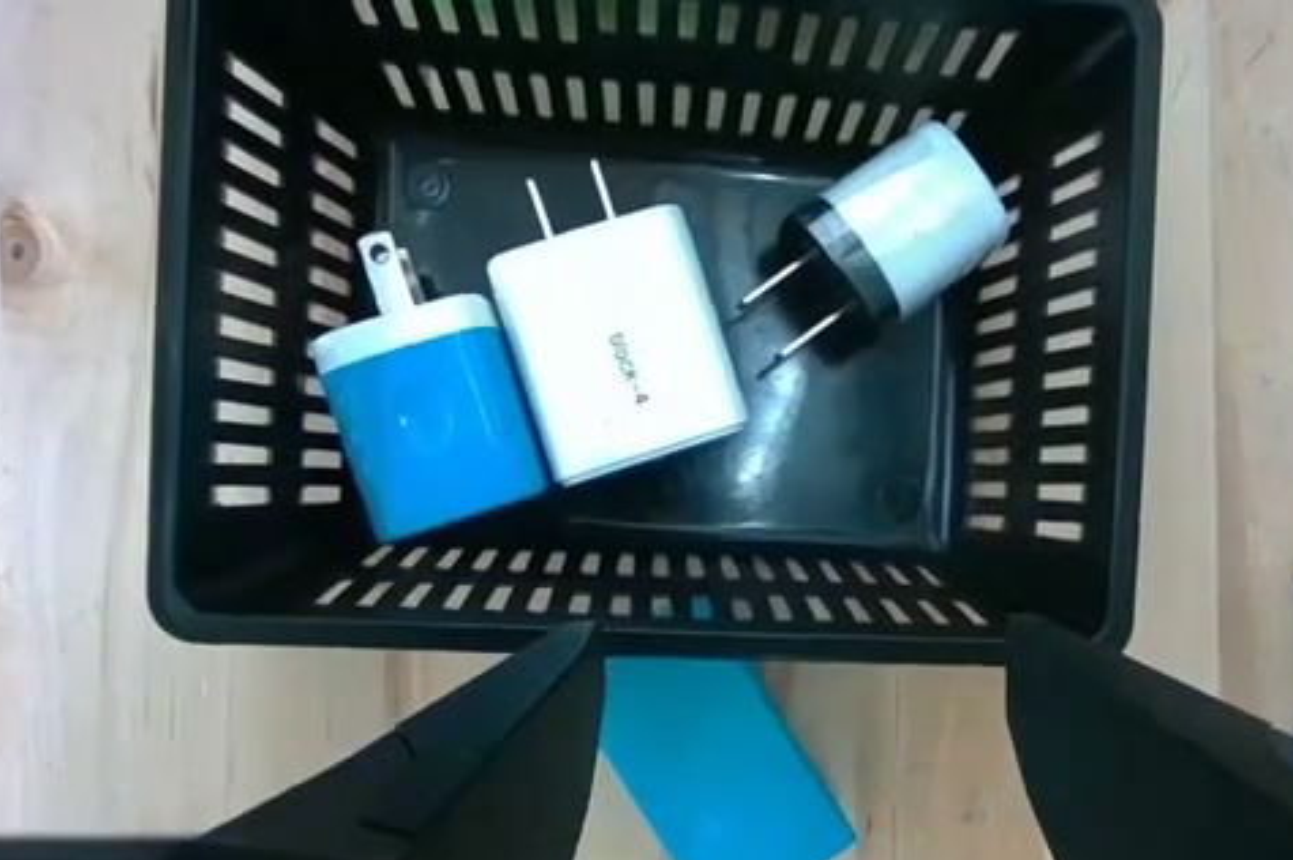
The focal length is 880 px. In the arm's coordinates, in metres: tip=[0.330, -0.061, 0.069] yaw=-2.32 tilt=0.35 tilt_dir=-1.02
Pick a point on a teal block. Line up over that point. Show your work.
Teal block: pixel (719, 790)
Going straight down, the gripper lands at: (774, 614)
Offset right in the picture ~ -0.006 m
Offset up in the picture ~ -0.041 m
Picture right, in the arm's axes = (cos(yaw), sin(yaw)) = (cos(-2.32), sin(-2.32)) = (-0.681, -0.732)
Picture up, in the arm's axes = (-sin(yaw), cos(yaw)) = (0.732, -0.681)
Move = offset right * picture right + offset up * picture up = -0.006 * (-0.681, -0.732) + (-0.041) * (0.732, -0.681) = (-0.026, 0.032) m
New position = tip + move = (0.330, -0.061) + (-0.026, 0.032) = (0.304, -0.029) m
Distance to move = sqrt((-0.026)**2 + 0.032**2) = 0.041 m
Lined up to begin with (within 0.02 m)? 0.041 >= 0.02, so no
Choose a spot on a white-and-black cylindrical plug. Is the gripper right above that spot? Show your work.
White-and-black cylindrical plug: pixel (899, 232)
Going straight down, the gripper lands at: (774, 614)
Offset right in the picture ~ 0.026 m
Offset up in the picture ~ 0.067 m
Picture right, in the arm's axes = (cos(yaw), sin(yaw)) = (cos(-2.32), sin(-2.32)) = (-0.681, -0.732)
Picture up, in the arm's axes = (-sin(yaw), cos(yaw)) = (0.732, -0.681)
Move = offset right * picture right + offset up * picture up = 0.026 * (-0.681, -0.732) + 0.067 * (0.732, -0.681) = (0.031, -0.065) m
New position = tip + move = (0.330, -0.061) + (0.031, -0.065) = (0.361, -0.126) m
Distance to move = sqrt(0.031**2 + (-0.065)**2) = 0.072 m
Lined up (within 0.02 m)? 0.072 >= 0.02, so no
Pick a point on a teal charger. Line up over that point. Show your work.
Teal charger: pixel (431, 431)
Going straight down, the gripper lands at: (774, 614)
Offset right in the picture ~ -0.057 m
Offset up in the picture ~ 0.030 m
Picture right, in the arm's axes = (cos(yaw), sin(yaw)) = (cos(-2.32), sin(-2.32)) = (-0.681, -0.732)
Picture up, in the arm's axes = (-sin(yaw), cos(yaw)) = (0.732, -0.681)
Move = offset right * picture right + offset up * picture up = -0.057 * (-0.681, -0.732) + 0.030 * (0.732, -0.681) = (0.061, 0.021) m
New position = tip + move = (0.330, -0.061) + (0.061, 0.021) = (0.391, -0.040) m
Distance to move = sqrt(0.061**2 + 0.021**2) = 0.065 m
Lined up to begin with (within 0.02 m)? 0.065 >= 0.02, so no
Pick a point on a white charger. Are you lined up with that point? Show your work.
White charger: pixel (619, 355)
Going straight down, the gripper lands at: (774, 614)
Offset right in the picture ~ -0.025 m
Offset up in the picture ~ 0.044 m
Picture right, in the arm's axes = (cos(yaw), sin(yaw)) = (cos(-2.32), sin(-2.32)) = (-0.681, -0.732)
Picture up, in the arm's axes = (-sin(yaw), cos(yaw)) = (0.732, -0.681)
Move = offset right * picture right + offset up * picture up = -0.025 * (-0.681, -0.732) + 0.044 * (0.732, -0.681) = (0.049, -0.012) m
New position = tip + move = (0.330, -0.061) + (0.049, -0.012) = (0.379, -0.073) m
Distance to move = sqrt(0.049**2 + (-0.012)**2) = 0.050 m
Lined up (within 0.02 m)? 0.050 >= 0.02, so no
